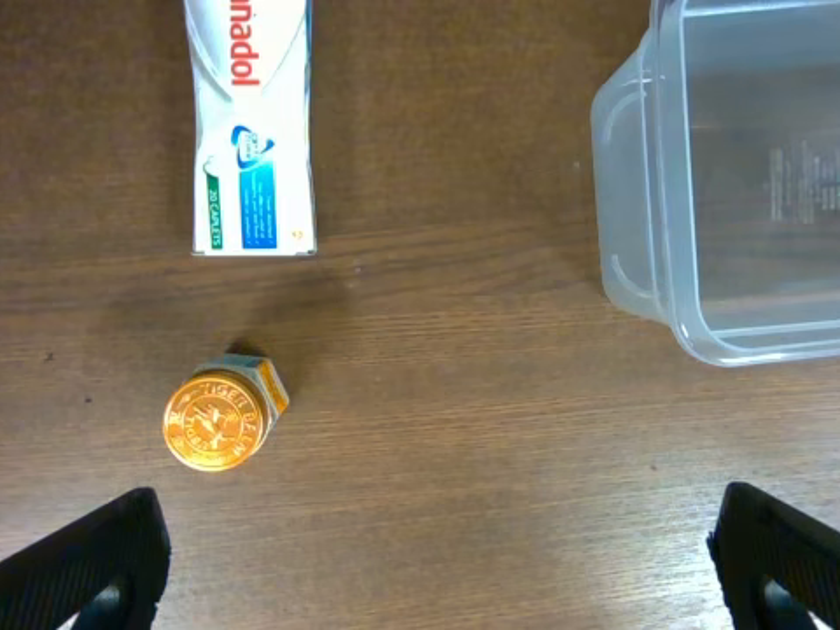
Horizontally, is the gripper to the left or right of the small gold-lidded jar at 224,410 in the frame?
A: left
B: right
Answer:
B
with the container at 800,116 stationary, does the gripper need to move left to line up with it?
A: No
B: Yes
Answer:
A
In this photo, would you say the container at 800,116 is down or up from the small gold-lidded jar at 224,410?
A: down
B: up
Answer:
B
